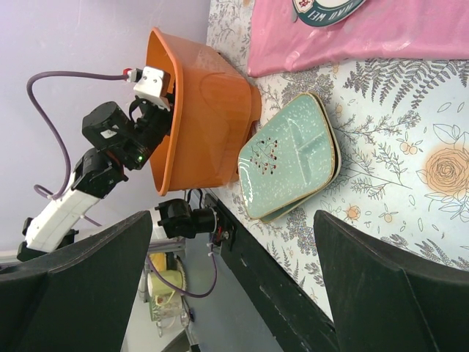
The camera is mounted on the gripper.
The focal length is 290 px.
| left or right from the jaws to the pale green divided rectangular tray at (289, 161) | right |
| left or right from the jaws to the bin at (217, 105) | left |
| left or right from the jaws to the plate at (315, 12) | right |
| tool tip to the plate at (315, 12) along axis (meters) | 0.34 |
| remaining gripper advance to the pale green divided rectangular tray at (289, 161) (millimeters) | 216 |
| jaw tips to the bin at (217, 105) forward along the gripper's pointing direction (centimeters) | 34 |
